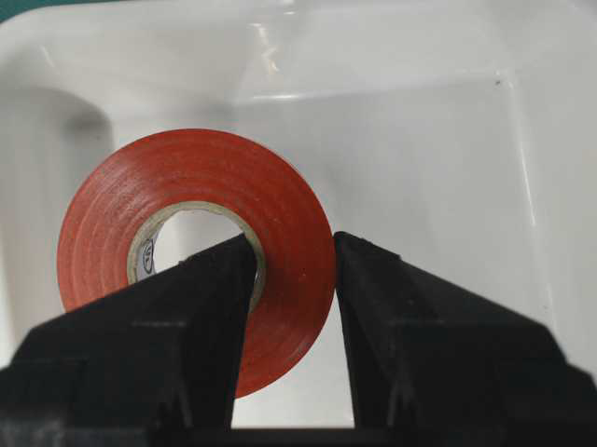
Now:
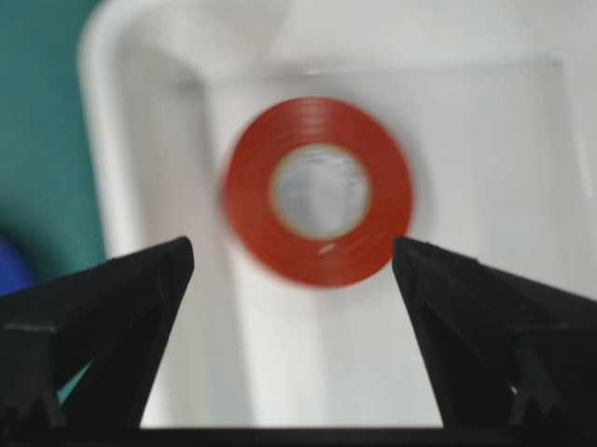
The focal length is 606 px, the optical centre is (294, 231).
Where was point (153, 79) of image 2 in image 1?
[46, 119]
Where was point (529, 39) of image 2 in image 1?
[471, 58]
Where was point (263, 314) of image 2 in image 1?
hidden
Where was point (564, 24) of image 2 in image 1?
[508, 41]
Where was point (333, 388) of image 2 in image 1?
out of view
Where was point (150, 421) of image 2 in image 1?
out of view
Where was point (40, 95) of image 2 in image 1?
out of view
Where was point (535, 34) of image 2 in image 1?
[478, 53]
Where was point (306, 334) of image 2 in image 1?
hidden
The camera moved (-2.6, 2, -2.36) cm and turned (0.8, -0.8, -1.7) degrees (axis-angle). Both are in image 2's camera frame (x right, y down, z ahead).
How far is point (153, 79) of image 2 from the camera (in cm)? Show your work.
Match in image 1: (46, 119)
Lens distortion: small
Without the rotation = (46, 119) rotated by (-0.8, 0.8, 1.7) degrees = (60, 121)
Disparity in x = 60 - 153 = -93 px
Pixels from centre = 60 - 294 = -234 px
Depth = (focal length * move right - pixels from centre * move ahead) / disparity = (606 * (-2.6) - (-234) * (-2.36)) / (-93) = (-1575.6 - 552.24) / (-93) = -2127.84 / (-93) = 22.9 cm
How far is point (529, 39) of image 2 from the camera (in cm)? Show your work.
Match in image 1: (471, 58)
Lens distortion: small
Without the rotation = (471, 58) rotated by (-0.8, 0.8, 1.7) degrees = (484, 72)
Disparity in x = 484 - 529 = -45 px
Pixels from centre = 484 - 294 = 190 px
Depth = (focal length * move right - pixels from centre * move ahead) / disparity = (606 * (-2.6) - 190 * (-2.36)) / (-45) = (-1575.6 - (-448.4)) / (-45) = -1127.2 / (-45) = 25.0 cm
